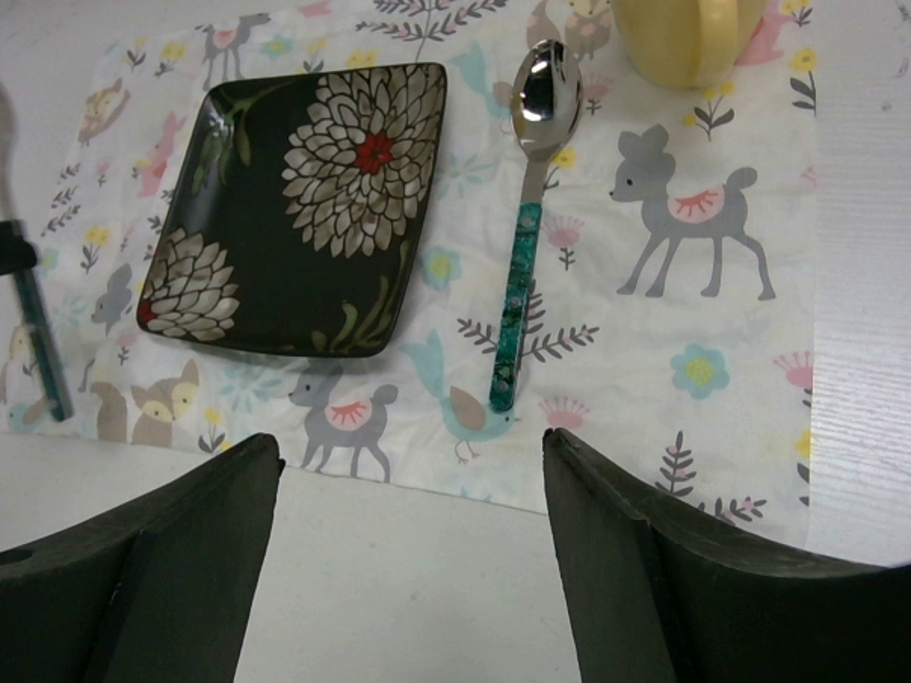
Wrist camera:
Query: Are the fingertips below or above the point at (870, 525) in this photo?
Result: above
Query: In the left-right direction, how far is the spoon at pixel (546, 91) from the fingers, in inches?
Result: 2.8 inches right
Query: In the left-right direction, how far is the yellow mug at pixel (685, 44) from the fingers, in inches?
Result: 5.1 inches right
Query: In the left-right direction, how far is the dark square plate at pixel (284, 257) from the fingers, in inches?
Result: 3.4 inches left
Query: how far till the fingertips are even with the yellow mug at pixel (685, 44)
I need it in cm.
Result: approximately 21.9 centimeters
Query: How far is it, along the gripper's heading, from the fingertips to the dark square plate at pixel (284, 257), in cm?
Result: approximately 21.9 centimeters
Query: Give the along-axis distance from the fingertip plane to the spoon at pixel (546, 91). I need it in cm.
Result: approximately 24.6 centimeters
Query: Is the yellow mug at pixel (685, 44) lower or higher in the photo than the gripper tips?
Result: higher
